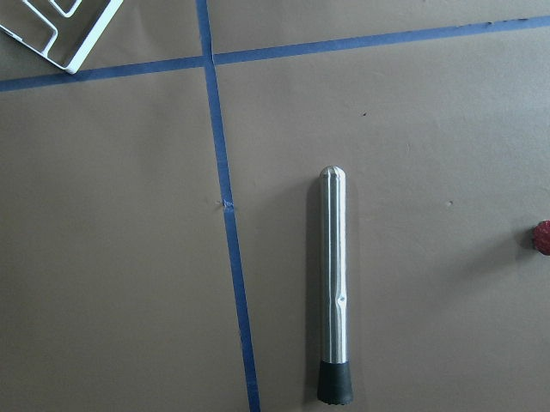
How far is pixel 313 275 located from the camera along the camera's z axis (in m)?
0.371

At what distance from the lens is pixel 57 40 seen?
35.9 centimetres

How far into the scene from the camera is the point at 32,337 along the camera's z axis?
0.362 meters

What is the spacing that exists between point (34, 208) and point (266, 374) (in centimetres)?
26.1

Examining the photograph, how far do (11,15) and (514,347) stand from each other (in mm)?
557

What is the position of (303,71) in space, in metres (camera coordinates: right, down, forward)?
(0.026, -0.127, 0.370)

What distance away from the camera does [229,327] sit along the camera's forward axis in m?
0.369

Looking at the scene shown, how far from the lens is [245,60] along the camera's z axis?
36.8cm

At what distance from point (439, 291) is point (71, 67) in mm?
393

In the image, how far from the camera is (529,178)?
0.376 metres

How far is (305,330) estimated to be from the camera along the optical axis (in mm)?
371

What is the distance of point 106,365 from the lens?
0.365m

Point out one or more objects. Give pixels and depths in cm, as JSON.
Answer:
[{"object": "steel muddler", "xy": [334, 292], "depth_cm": 35.8}]

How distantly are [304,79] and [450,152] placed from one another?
153 mm

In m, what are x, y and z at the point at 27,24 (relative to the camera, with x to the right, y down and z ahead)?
(-0.223, -0.166, 0.358)
